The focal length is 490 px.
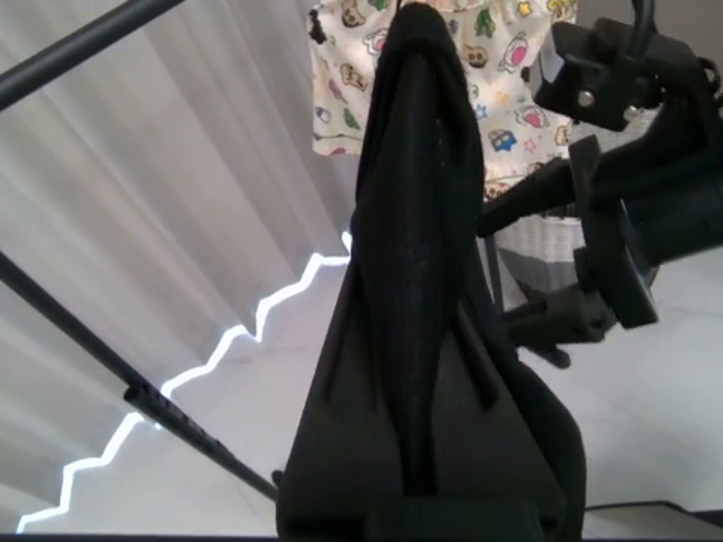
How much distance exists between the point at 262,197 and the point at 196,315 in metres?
0.441

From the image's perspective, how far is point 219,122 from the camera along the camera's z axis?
131.9 cm

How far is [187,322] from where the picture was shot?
1.568 metres

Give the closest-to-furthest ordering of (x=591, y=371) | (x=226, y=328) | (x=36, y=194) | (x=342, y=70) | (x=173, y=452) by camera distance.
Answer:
1. (x=342, y=70)
2. (x=36, y=194)
3. (x=591, y=371)
4. (x=173, y=452)
5. (x=226, y=328)

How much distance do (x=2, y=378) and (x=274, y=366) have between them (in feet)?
2.414

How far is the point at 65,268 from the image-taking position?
1.228m

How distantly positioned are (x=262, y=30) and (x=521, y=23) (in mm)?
764

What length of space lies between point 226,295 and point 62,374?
1.690 feet

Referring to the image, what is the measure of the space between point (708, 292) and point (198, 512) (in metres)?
1.491

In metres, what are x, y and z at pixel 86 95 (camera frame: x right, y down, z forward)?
(-0.612, -0.391, 1.070)

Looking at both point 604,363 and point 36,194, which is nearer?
point 36,194

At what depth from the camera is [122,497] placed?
4.626 ft

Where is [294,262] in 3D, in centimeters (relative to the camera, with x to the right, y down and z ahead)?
(-23.6, -2.8, 173.9)

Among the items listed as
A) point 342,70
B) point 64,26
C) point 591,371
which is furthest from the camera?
point 591,371

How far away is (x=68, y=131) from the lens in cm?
108.1

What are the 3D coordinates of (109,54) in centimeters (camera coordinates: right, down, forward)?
(-55.3, -47.5, 105.6)

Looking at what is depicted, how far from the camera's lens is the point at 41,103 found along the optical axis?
3.323 ft

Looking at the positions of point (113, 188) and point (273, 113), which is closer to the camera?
point (113, 188)

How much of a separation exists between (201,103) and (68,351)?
757 millimetres

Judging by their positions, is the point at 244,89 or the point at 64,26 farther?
the point at 244,89

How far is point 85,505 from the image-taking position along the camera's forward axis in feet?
4.672

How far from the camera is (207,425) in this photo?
149.8 cm

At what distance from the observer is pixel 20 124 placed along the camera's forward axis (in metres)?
1.008
